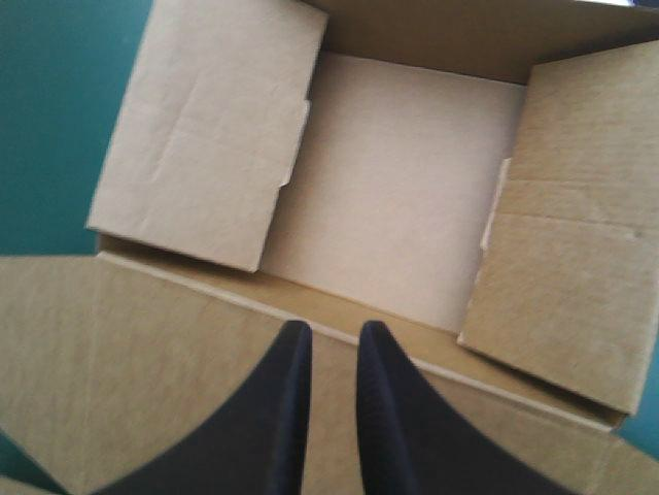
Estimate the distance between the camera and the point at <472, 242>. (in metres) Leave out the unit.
0.316
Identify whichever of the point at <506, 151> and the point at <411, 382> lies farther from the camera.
point at <506, 151>
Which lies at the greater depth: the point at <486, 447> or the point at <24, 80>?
point at <24, 80>
